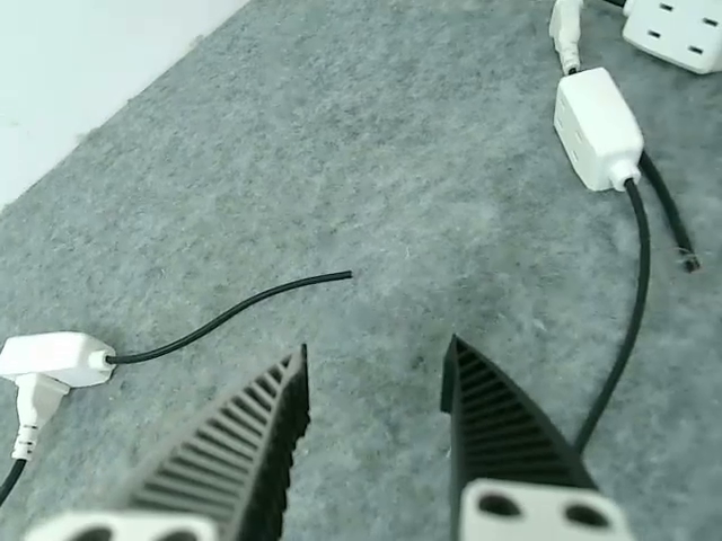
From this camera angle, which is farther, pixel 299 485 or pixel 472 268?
pixel 472 268

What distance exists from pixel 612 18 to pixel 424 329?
0.203 metres

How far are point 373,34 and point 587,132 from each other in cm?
18.4

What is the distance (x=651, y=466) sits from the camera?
6.51 inches

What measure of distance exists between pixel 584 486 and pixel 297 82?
323 mm

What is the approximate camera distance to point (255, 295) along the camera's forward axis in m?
0.258

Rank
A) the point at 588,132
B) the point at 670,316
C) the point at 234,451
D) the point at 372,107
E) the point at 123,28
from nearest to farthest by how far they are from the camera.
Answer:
the point at 234,451 → the point at 670,316 → the point at 588,132 → the point at 372,107 → the point at 123,28

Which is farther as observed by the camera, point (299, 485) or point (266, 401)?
point (299, 485)

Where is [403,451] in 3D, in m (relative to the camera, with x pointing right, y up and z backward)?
(0.017, -0.069, -0.195)

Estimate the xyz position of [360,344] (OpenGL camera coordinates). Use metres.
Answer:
(0.001, -0.032, -0.226)

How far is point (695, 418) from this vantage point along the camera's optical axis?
0.551 feet

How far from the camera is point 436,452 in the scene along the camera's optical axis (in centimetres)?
19.1

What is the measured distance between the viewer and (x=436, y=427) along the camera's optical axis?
196 mm

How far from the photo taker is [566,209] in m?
0.225

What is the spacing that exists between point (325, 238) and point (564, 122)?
0.127 metres

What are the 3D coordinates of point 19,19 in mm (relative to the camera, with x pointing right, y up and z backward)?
(-229, 170, -341)

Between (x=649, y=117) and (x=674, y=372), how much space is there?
12.2 cm

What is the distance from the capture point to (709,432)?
165mm

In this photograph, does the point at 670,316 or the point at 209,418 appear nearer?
the point at 209,418

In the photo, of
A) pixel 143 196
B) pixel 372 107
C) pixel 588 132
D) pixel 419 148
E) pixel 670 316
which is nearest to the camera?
pixel 670 316

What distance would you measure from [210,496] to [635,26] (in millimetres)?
270

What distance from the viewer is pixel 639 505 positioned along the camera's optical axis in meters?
0.161

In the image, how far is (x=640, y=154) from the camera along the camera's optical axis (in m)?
0.209
